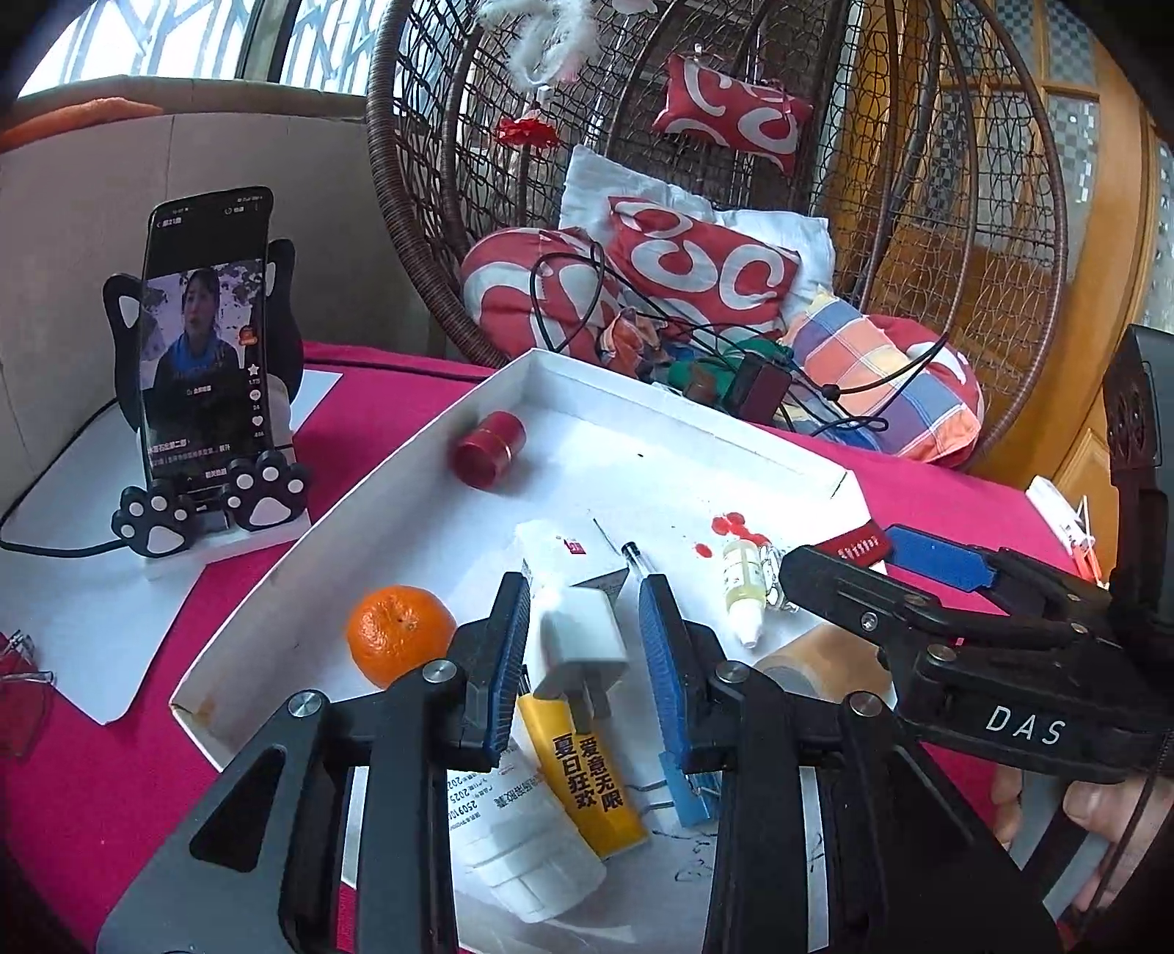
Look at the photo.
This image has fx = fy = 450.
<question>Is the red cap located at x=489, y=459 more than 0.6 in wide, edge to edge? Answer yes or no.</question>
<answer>Yes.</answer>
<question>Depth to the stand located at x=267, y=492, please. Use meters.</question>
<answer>Around 0.166 m.</answer>
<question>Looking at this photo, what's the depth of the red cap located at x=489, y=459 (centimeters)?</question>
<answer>Around 23.1 cm.</answer>
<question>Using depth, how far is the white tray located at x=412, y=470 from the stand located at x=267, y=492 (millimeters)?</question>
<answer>Around 72 mm.</answer>
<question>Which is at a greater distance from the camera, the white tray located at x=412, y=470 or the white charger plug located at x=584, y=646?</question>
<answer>The white tray.</answer>
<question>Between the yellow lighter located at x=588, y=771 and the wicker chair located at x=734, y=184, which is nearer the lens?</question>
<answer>The yellow lighter.</answer>
